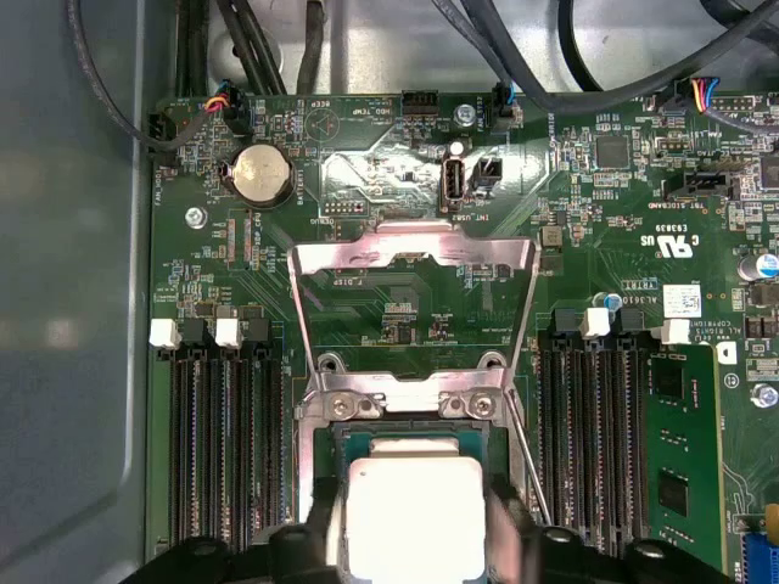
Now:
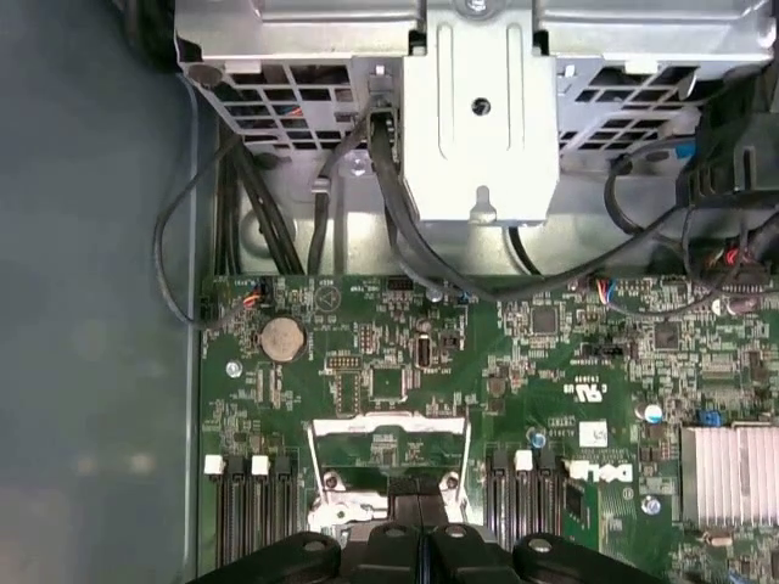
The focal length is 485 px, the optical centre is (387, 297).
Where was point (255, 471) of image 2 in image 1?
[220, 340]
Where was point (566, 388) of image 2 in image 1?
[644, 240]
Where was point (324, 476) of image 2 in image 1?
[317, 356]
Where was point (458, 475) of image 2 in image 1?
[503, 354]
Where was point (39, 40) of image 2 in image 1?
out of view
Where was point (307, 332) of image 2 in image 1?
[294, 166]
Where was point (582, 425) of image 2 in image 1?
[667, 289]
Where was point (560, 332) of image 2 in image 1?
[634, 167]
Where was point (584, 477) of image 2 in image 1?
[685, 341]
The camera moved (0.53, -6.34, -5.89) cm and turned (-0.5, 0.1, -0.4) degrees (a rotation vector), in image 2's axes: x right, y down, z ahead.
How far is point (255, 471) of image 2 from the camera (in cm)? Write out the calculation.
Match in image 1: (220, 340)
Lens distortion: small
Corrected for the turn = (220, 340) rotated by (0.5, -0.1, 0.4) degrees = (219, 335)
Disparity in y = 335 - 471 = -136 px
Pixels from centre = 335 - 297 = 38 px
Depth = (focal length × move down - pixels from centre × move ahead) / disparity = (485 × (-6.34) - 38 × (-5.89)) / (-136) = (-3074.9 - (-223.82)) / (-136) = -2851.08 / (-136) = 21.0 cm
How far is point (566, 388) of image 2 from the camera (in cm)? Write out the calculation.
Match in image 1: (644, 240)
Lens distortion: small
Corrected for the turn = (644, 240) rotated by (0.5, -0.1, 0.4) degrees = (644, 238)
Disparity in y = 238 - 388 = -150 px
Pixels from centre = 238 - 297 = -59 px
Depth = (focal length × move down - pixels from centre × move ahead) / disparity = (485 × (-6.34) - (-59) × (-5.89)) / (-150) = (-3074.9 - 347.51) / (-150) = -3422.41 / (-150) = 22.8 cm
